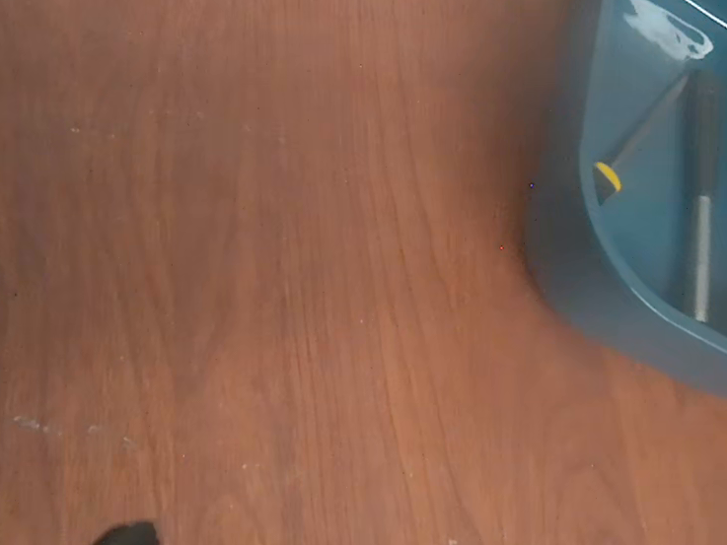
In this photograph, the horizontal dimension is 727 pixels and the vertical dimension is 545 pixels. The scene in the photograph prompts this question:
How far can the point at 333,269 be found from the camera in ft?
0.859

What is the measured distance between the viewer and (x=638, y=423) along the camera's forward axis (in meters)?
0.279

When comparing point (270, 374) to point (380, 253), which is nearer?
point (270, 374)

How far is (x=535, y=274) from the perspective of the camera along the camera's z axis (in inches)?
10.78

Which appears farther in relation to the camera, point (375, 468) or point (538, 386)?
point (538, 386)

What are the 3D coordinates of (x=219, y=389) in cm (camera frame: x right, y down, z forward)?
(-4.5, 3.4, 24.1)

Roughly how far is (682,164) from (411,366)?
17.7 centimetres

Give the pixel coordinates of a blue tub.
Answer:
(569, 170)

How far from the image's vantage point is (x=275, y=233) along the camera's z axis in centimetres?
26.0

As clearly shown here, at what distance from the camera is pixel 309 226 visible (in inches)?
10.38

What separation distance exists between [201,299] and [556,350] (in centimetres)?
14.1

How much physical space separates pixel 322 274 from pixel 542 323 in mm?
94

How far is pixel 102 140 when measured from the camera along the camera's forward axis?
251 mm

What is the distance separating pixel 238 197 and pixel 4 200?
7.2 cm

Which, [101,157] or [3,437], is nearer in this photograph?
[3,437]

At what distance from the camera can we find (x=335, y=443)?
0.809 ft

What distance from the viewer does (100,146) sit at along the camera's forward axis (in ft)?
0.821

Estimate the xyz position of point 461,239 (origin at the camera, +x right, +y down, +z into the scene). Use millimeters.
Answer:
(42, -13, 279)
